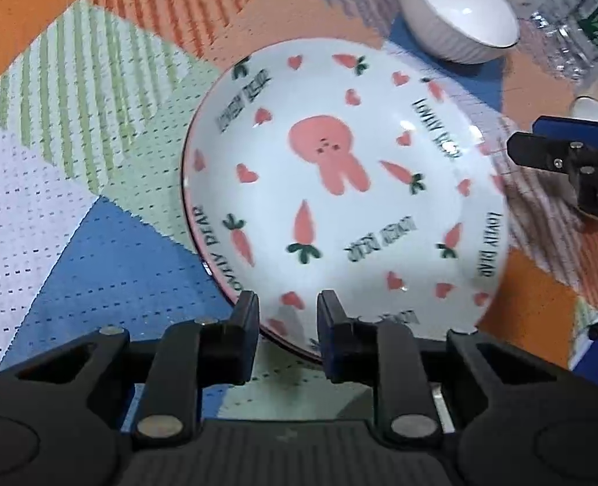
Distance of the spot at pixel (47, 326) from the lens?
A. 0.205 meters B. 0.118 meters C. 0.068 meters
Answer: A.
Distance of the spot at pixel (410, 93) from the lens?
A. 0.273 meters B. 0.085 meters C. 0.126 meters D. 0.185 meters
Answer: A.
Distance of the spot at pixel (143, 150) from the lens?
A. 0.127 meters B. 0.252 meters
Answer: B.
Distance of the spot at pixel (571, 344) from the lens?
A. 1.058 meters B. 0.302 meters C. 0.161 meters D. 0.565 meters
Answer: B.
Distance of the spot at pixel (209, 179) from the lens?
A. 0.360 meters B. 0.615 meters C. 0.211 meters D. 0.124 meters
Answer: C.
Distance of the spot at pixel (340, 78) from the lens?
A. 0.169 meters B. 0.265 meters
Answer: B.
